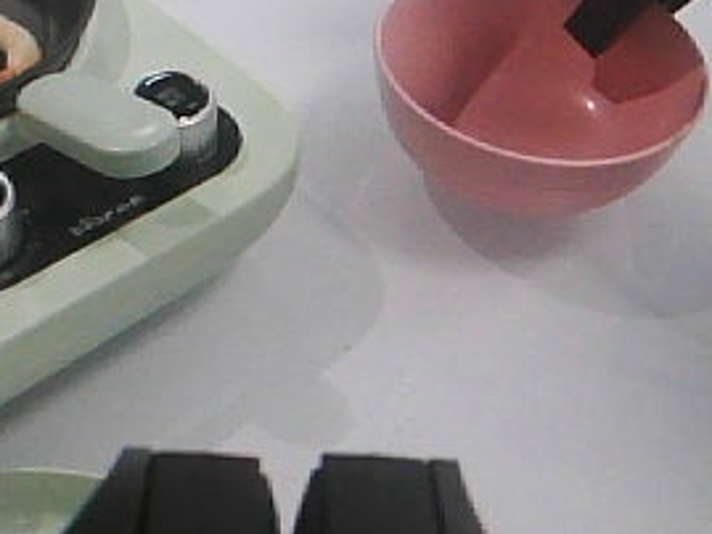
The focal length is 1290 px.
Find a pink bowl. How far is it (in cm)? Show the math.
Position in the image: (451, 27)
Edge pixels: (382, 87), (705, 87)
Apparent size = 705 - 382 = 323 px
Actual size ~ 13.2 cm
Distance from the camera = focal length * actual size / apparent size = 1290 * 13.2 / 323 = 52.7 cm
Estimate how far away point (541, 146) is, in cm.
55.9
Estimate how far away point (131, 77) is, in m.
0.492
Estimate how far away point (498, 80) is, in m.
0.581
